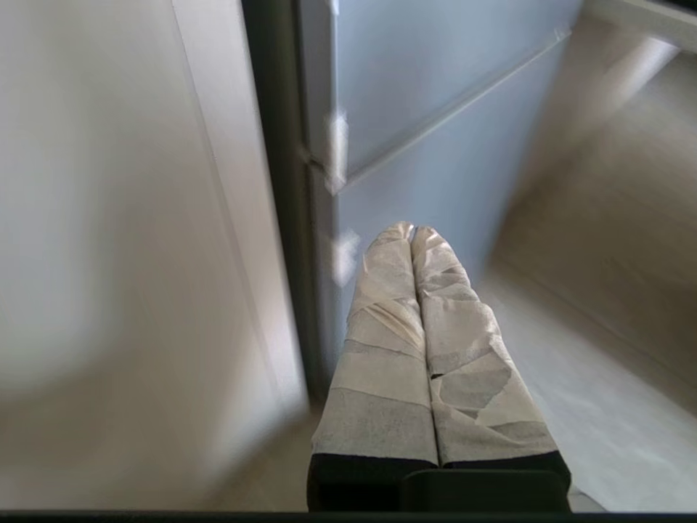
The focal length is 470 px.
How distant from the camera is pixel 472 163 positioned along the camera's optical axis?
2.617 ft

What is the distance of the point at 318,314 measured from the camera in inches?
30.78

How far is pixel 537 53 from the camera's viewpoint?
2.411ft

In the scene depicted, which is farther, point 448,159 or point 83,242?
point 448,159

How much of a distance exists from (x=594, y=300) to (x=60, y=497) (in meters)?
1.334

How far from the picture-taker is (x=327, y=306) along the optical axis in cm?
74.3

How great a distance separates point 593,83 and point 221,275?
4.330 ft

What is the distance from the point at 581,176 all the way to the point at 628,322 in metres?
0.583

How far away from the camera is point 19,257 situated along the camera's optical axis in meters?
0.362

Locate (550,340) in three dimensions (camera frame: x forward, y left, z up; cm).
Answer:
(127.3, -55.8, -21.7)

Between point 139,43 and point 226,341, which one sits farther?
point 226,341

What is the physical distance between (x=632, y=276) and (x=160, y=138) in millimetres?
1454

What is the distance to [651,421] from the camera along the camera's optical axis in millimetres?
1148

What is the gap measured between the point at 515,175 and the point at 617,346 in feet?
1.998

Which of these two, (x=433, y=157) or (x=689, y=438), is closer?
(x=433, y=157)

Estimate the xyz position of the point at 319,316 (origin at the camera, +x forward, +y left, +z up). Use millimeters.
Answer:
(784, 48, -91)

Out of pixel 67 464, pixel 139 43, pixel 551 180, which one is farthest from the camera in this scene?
pixel 551 180

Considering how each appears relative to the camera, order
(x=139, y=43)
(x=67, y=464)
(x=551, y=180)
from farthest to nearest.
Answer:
(x=551, y=180) > (x=67, y=464) > (x=139, y=43)

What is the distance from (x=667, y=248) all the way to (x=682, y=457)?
0.678 meters

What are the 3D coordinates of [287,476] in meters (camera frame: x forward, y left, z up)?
(1.037, 0.133, -0.473)

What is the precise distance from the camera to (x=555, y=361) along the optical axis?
4.063ft

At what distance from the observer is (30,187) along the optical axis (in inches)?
13.27

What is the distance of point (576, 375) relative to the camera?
47.84 inches
